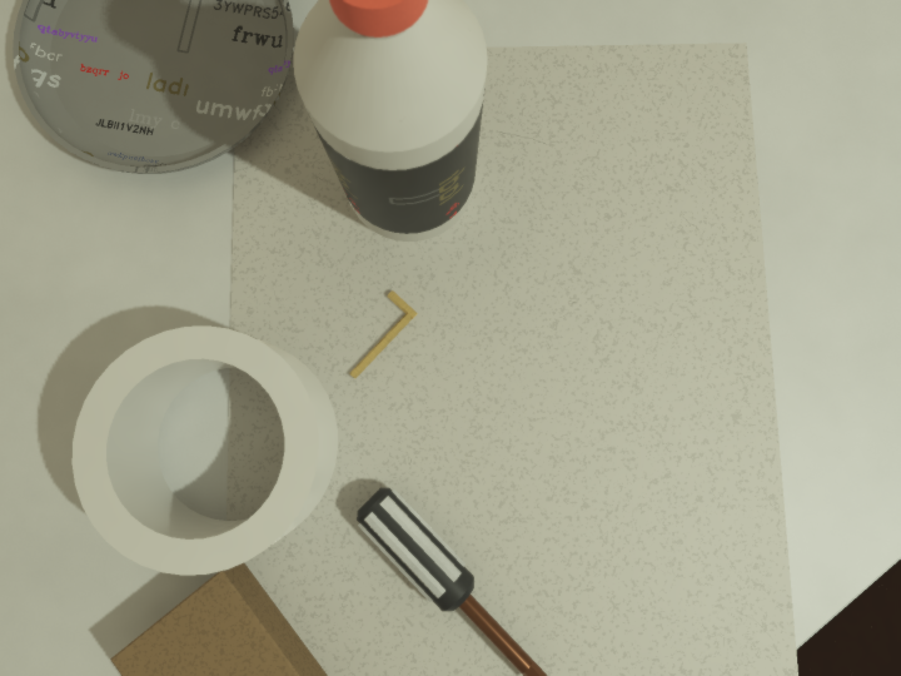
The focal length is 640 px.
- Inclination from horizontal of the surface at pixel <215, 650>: 0°
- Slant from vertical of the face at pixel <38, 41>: 57°
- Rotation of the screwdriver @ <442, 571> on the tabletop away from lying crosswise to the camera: 46°
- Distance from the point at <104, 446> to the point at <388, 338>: 5 inches
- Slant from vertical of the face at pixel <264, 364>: 90°
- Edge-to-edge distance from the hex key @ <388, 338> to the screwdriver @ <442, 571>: 2 inches
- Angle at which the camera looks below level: 83°
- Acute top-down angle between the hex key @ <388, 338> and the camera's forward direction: 42°
